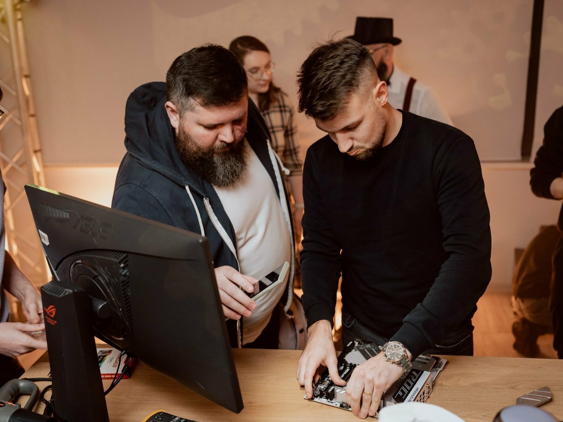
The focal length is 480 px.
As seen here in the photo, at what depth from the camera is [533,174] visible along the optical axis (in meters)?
2.29

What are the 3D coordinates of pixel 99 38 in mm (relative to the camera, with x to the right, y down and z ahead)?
(-1489, -1413, 3928)

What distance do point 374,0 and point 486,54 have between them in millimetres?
944

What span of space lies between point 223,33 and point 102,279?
3269 mm

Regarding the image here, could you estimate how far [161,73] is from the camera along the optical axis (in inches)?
156

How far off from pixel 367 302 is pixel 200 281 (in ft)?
2.84

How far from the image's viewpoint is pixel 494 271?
12.9ft

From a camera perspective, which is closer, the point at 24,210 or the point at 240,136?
the point at 240,136

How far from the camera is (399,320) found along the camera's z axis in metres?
1.48

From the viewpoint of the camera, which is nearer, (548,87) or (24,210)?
(548,87)

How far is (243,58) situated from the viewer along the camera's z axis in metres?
3.18

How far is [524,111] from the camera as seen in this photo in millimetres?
3702

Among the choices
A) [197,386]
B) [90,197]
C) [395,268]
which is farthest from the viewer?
[90,197]

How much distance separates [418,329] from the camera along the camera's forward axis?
1.13 metres

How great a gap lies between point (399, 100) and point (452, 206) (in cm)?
229

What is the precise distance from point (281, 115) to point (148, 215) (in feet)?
6.90

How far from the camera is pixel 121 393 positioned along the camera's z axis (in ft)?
3.98

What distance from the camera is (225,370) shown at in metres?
0.84

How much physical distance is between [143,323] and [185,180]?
2.07 feet

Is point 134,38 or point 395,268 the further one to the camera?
point 134,38

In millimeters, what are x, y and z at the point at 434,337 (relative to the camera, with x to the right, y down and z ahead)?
(368, 304, 1149)

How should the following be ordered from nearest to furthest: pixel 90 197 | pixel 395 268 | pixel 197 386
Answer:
pixel 197 386
pixel 395 268
pixel 90 197

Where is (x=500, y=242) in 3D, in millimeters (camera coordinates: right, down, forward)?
(1795, 256, 3906)
